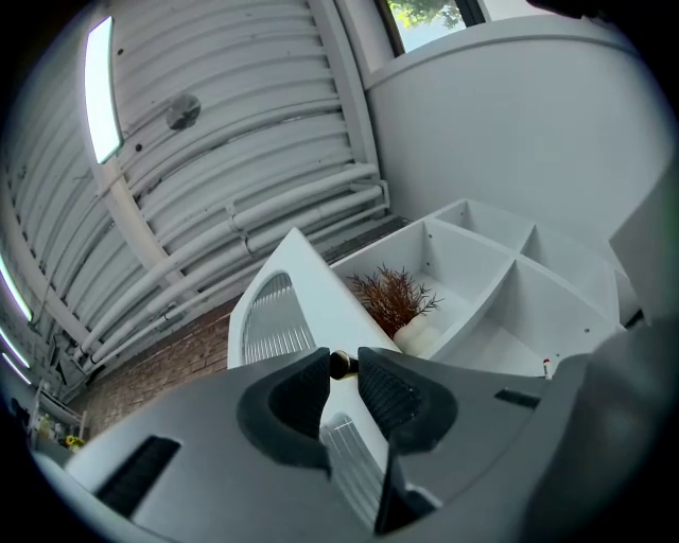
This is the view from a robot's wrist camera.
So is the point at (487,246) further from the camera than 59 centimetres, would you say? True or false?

False.

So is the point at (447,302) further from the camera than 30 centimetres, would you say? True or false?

True.

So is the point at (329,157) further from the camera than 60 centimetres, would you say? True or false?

True.

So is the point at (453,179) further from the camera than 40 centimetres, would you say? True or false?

True.

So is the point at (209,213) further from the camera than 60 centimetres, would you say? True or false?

True.

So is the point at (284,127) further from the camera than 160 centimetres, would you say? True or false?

False.

